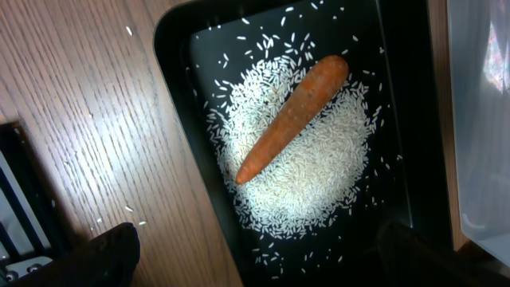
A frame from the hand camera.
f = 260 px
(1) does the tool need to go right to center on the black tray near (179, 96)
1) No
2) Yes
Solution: 1
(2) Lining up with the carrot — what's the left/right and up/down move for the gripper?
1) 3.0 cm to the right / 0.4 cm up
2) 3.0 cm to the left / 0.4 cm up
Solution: 1
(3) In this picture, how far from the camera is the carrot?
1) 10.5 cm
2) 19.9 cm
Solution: 2
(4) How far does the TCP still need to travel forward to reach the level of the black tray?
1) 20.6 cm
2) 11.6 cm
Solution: 2
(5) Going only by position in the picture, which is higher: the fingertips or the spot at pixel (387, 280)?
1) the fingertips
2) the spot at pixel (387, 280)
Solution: 1
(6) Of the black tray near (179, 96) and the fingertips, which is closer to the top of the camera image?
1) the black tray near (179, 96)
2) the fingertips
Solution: 1
